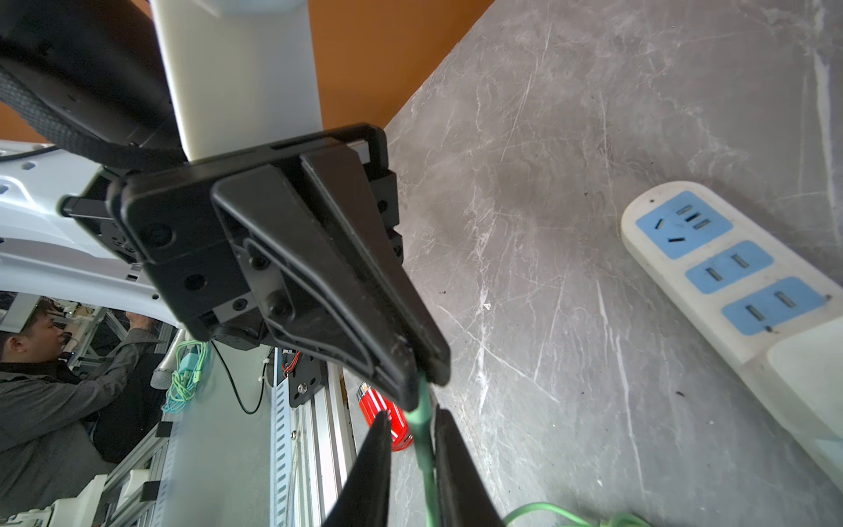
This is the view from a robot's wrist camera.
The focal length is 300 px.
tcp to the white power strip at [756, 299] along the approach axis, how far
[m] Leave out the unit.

0.066

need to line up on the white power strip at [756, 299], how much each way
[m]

right by 0.176, up by 0.002

